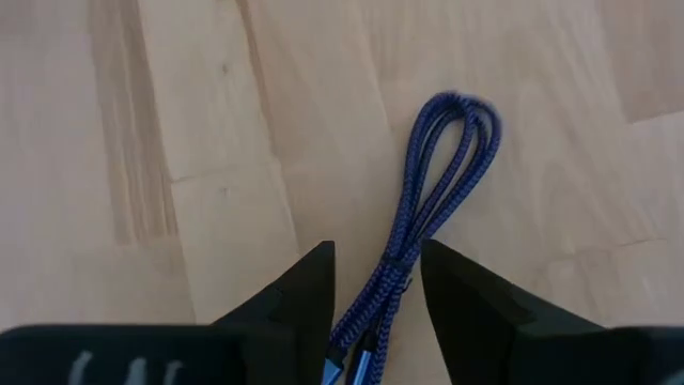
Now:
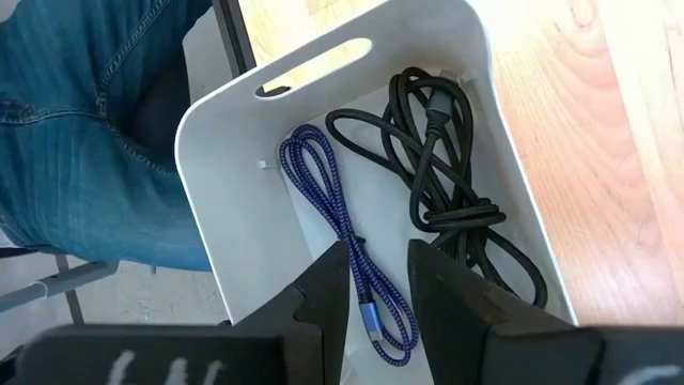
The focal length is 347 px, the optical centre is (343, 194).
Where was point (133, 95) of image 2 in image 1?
out of view
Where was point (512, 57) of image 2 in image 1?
out of view
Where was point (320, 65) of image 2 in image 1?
out of view
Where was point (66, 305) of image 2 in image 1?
out of view
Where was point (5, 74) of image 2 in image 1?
out of view
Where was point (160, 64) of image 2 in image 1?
out of view
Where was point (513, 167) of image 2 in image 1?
out of view
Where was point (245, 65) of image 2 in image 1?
out of view
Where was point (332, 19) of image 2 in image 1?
out of view
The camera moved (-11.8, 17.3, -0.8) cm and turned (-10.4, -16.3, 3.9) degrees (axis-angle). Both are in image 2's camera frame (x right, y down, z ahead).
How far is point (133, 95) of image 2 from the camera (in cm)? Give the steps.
In image 1: out of view, so can't triangulate
Depth by eye ≈ 59.1 cm
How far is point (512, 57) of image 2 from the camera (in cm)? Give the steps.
In image 1: out of view, so can't triangulate
Depth by eye ≈ 17.6 cm
